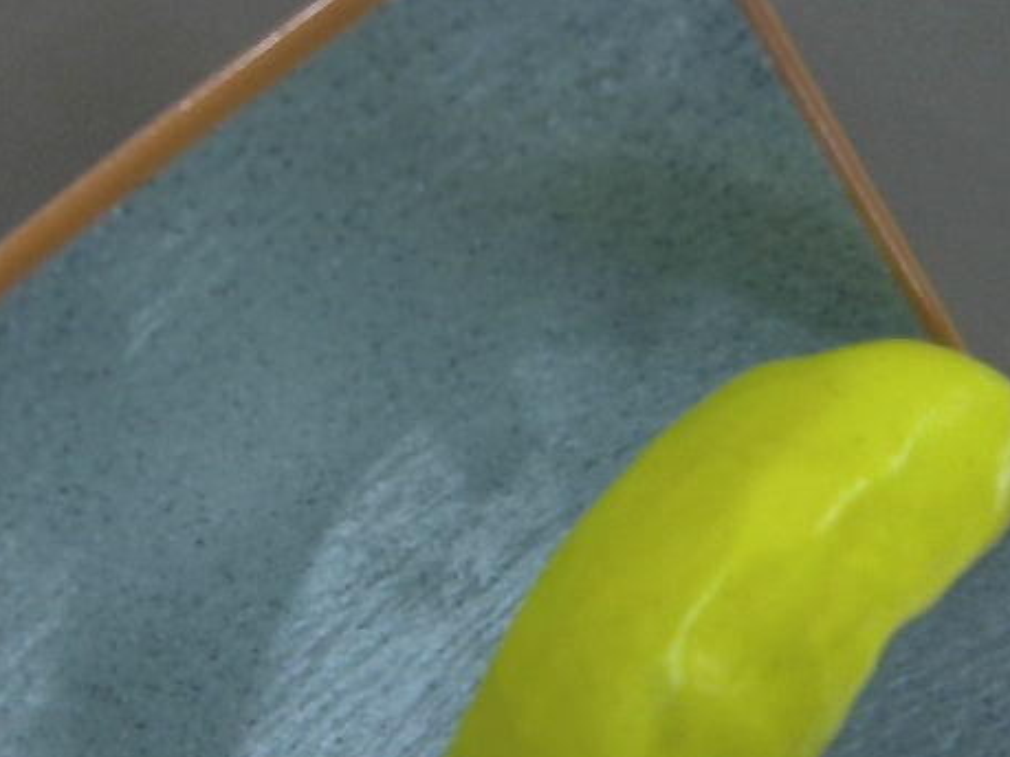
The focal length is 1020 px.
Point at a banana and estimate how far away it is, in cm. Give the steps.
Pixel: (698, 639)
Opposite edges: (611, 489), (847, 715)
Span in the image = sqrt((847 - 611)**2 + (715 - 489)**2) = 327 px
Real span ~ 4.8 cm
Distance from the camera = focal length * real span / span in the image = 1020 * 4.8 / 327 = 15.0 cm
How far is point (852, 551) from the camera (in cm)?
14.8
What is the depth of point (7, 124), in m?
0.167
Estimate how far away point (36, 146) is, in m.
0.169
